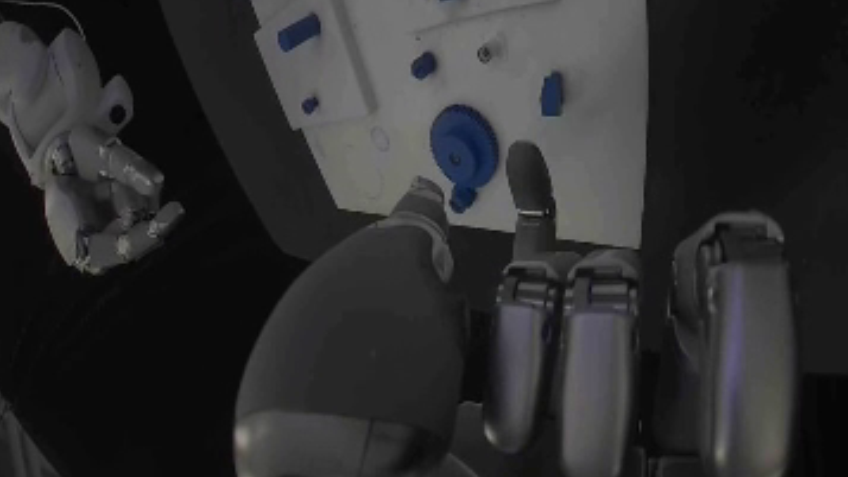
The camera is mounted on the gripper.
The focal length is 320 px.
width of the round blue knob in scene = 5.2 centimeters
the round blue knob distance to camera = 24.9 centimeters
